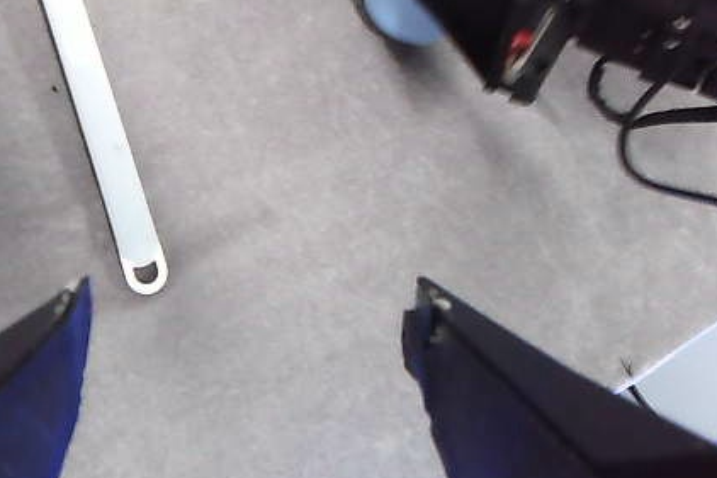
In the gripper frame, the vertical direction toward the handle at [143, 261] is down.
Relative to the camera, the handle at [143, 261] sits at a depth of 35.0 cm.
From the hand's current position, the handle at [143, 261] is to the left.
